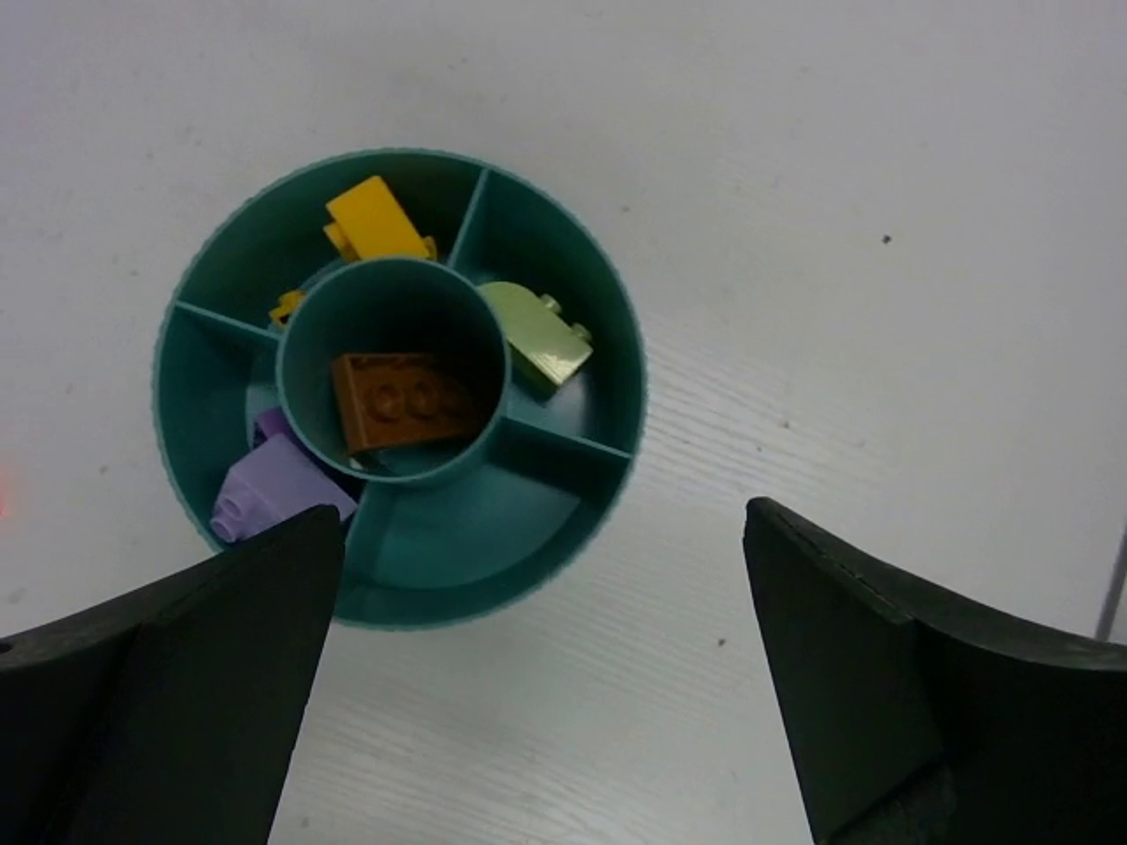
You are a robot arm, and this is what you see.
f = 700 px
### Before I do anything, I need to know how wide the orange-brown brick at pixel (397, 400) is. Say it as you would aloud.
Three centimetres

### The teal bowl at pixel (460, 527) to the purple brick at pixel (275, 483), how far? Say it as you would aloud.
Nine centimetres

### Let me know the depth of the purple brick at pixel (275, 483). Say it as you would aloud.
Nineteen centimetres

